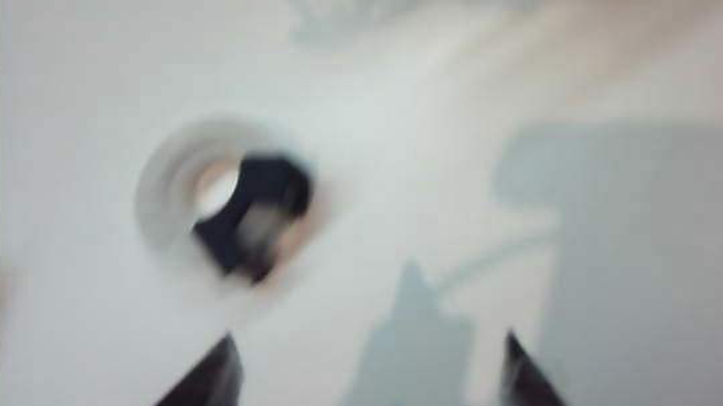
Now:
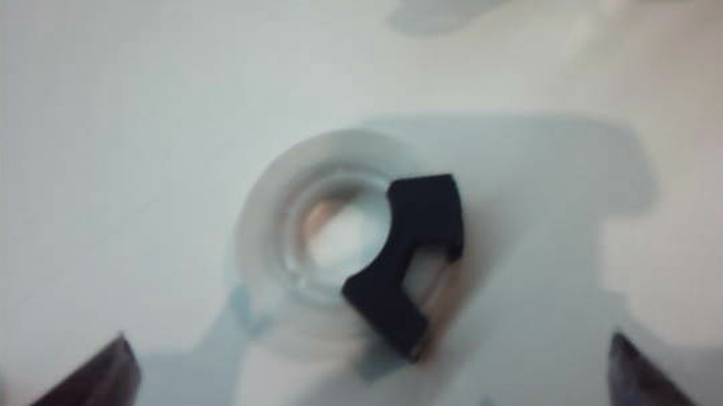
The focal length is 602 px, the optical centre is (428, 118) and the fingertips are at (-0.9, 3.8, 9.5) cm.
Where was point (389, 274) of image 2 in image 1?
[228, 218]
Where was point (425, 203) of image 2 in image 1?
[266, 169]
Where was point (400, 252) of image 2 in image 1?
[241, 203]
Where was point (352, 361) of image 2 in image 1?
[209, 280]
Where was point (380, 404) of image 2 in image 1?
[222, 311]
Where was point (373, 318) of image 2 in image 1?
[214, 249]
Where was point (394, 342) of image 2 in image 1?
[225, 266]
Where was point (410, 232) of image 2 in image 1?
[250, 189]
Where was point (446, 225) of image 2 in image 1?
[277, 186]
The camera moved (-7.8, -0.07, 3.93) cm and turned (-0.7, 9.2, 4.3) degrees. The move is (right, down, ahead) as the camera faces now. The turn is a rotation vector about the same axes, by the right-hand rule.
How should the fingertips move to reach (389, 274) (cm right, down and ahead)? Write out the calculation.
In image 1: (228, 218)
Lens distortion: small
With the camera's turn undone = (228, 218) rotated by (0.7, -9.2, -4.3) degrees = (123, 237)
Shift in x = 123 - 389 = -266 px
Pixels from centre = 123 - 428 = -305 px
Depth = (focal length * move right - pixels from centre * move ahead) / shift = (602 * (-7.8) - (-305) * 3.93) / (-266) = (-4695.6 - (-1198.65)) / (-266) = -3496.95 / (-266) = 13.1 cm
Right of the camera = (x - centre x) * depth / focal length = (389 - 428) * 13.1 / 602 = -0.8 cm
Down from the camera = (y - centre y) * depth / focal length = (274 - 118) * 13.1 / 602 = 3.4 cm
From the fingertips = (right, down, depth) - fingertips = (-0.8, 3.4, 13.1) - (-0.9, 3.8, 9.5) = (0.1, -0.4, 3.6) cm
Between the fingers? no
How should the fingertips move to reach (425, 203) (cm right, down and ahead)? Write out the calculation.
In image 1: (266, 169)
Lens distortion: small
With the camera's turn undone = (266, 169) rotated by (0.7, -9.2, -4.3) degrees = (161, 181)
Shift in x = 161 - 425 = -264 px
Pixels from centre = 161 - 428 = -267 px
Depth = (focal length * move right - pixels from centre * move ahead) / shift = (602 * (-7.8) - (-267) * 3.93) / (-264) = (-4695.6 - (-1049.31)) / (-264) = -3646.29 / (-264) = 13.8 cm
Right of the camera = (x - centre x) * depth / focal length = (425 - 428) * 13.8 / 602 = -0.1 cm
Down from the camera = (y - centre y) * depth / focal length = (203 - 118) * 13.8 / 602 = 1.9 cm
From the fingertips = (right, down, depth) - fingertips = (-0.1, 1.9, 13.8) - (-0.9, 3.8, 9.5) = (0.8, -1.9, 4.3) cm
Between the fingers? no
